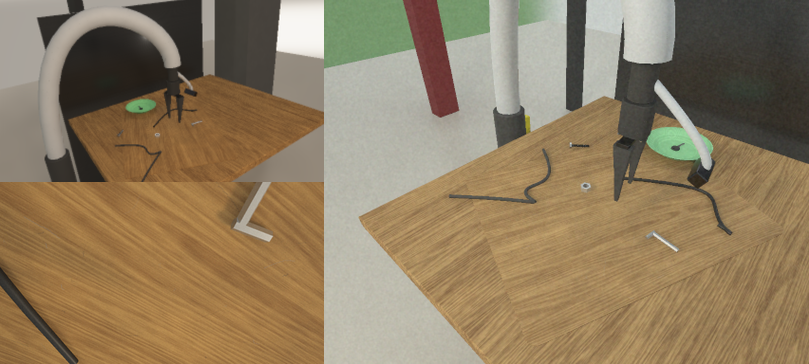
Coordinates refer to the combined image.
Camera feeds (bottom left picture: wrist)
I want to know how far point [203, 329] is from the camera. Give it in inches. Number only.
6.3

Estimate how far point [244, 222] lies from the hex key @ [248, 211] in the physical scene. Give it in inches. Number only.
0.2

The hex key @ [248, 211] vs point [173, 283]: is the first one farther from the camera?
no

